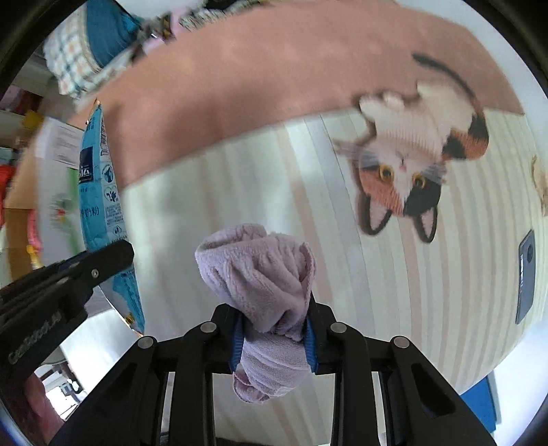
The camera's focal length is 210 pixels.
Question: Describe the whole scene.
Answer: A black gripper is at a crumpled pale purple cloth, above a striped cream sheet with a brownish-pink band and a printed cat. A narrow blue and white packet is on the left, and a dark phone-like object lies near the right edge. Assorted household items are blurred in the upper left corner.

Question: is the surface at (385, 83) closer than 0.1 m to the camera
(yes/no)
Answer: no

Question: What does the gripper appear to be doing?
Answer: It appears to be picking up or moving a soft, fuzzy cloth over a printed sheet.

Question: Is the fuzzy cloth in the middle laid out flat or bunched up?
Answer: It is bunched up.

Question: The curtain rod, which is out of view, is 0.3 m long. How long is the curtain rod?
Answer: 0.3 m

